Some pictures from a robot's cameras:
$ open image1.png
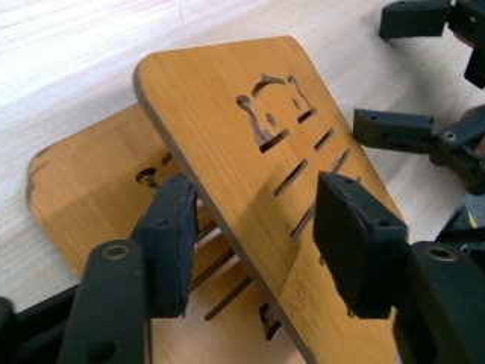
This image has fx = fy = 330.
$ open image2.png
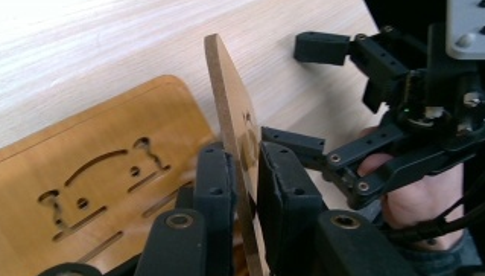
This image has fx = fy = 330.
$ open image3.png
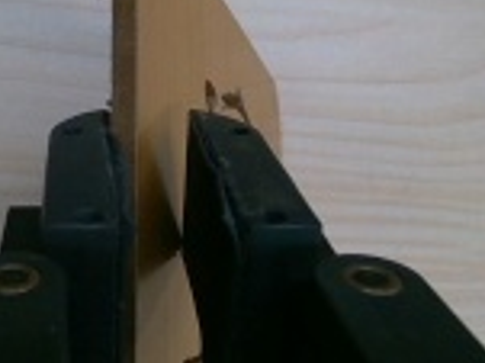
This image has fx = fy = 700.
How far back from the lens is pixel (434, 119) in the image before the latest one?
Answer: Along the camera's viewing axis, pixel (434, 119) in the image before the latest one is 20 cm out.
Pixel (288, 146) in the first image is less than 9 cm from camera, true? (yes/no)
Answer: no
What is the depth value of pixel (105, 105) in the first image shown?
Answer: The distance between the lens and pixel (105, 105) in the first image shown is 14 cm.
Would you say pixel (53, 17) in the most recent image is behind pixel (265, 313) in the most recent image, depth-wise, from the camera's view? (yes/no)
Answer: yes
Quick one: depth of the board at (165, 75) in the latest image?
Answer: The board at (165, 75) in the latest image sits 11 cm from the camera.
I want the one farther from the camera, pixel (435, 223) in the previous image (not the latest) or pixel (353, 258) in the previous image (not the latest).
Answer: Of pixel (435, 223) in the previous image (not the latest) and pixel (353, 258) in the previous image (not the latest), the one with the larger depth is pixel (435, 223) in the previous image (not the latest).
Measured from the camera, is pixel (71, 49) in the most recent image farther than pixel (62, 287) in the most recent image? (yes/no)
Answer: yes
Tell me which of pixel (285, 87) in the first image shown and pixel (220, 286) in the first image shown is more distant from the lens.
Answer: Comparing pixel (285, 87) in the first image shown with pixel (220, 286) in the first image shown, the object at greater depth is pixel (285, 87) in the first image shown.
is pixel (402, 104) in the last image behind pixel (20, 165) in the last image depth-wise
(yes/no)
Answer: yes
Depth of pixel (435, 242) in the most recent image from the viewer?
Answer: Seen from the camera, pixel (435, 242) in the most recent image lies at a depth of 25 cm.
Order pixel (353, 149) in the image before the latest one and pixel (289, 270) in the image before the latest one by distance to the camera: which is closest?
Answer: Between pixel (353, 149) in the image before the latest one and pixel (289, 270) in the image before the latest one, the lens is nearest to pixel (289, 270) in the image before the latest one.
